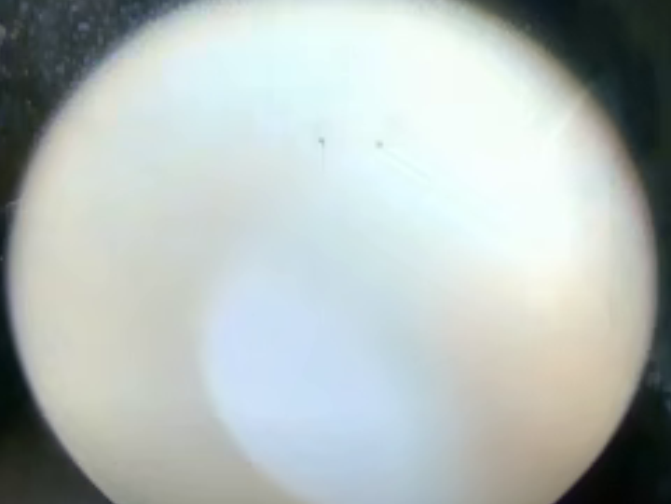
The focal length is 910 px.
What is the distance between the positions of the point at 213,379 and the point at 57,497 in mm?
20

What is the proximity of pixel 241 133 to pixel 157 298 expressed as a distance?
0.056ft

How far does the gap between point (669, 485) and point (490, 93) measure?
4.5cm

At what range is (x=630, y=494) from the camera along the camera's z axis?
9.2 centimetres

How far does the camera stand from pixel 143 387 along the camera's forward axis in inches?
3.39

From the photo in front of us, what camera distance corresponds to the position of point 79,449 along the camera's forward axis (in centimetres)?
8.8

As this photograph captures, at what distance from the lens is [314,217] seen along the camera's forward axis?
8.3 centimetres

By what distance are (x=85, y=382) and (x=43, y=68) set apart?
2.9 cm

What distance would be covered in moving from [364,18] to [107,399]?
0.043 metres

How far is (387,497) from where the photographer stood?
0.090 m

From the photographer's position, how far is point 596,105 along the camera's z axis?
0.083 metres

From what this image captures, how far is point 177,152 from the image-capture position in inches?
3.24

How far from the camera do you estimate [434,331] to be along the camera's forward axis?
0.086 meters

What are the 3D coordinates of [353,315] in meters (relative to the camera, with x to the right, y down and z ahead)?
(0.002, 0.006, 0.085)

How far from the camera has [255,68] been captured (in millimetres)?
81

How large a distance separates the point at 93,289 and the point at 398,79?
34 mm

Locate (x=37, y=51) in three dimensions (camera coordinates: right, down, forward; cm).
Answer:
(-2.6, -1.8, 8.1)

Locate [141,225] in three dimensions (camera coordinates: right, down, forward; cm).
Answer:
(-1.8, -0.2, 8.3)
